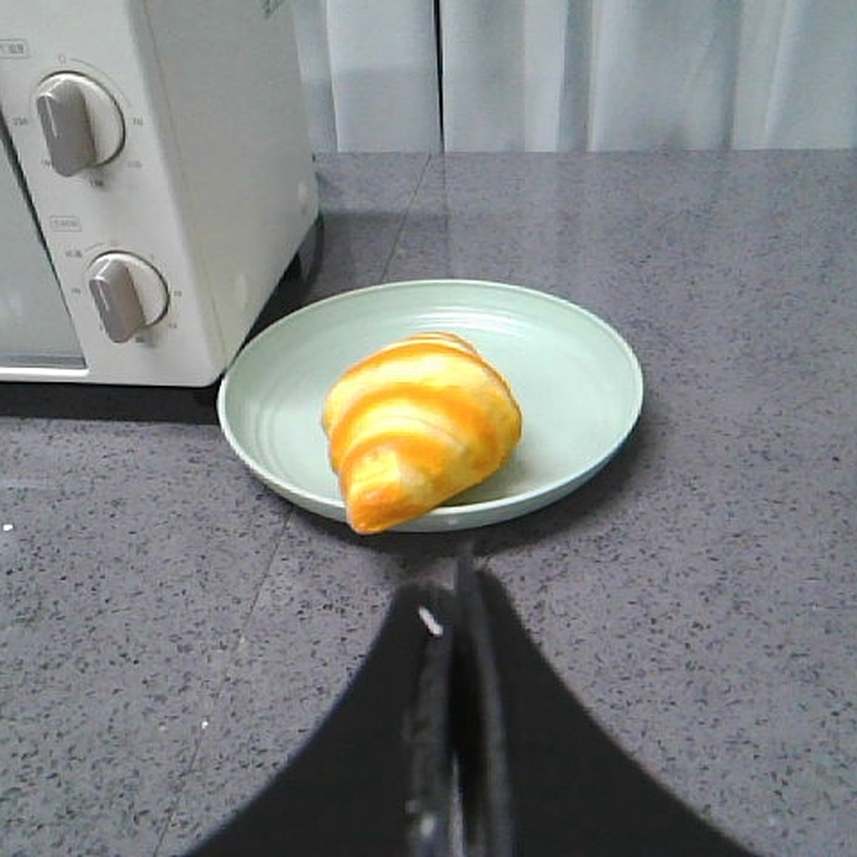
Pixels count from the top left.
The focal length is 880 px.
- If the plate at 572,374 were pushed a little toward the left edge of the frame, would it get farther from the centre?
(A) no (B) yes
- A
- If the robot turns its camera a little to the left, does the plate at 572,374 move toward the middle of the view?
(A) yes (B) no
- B
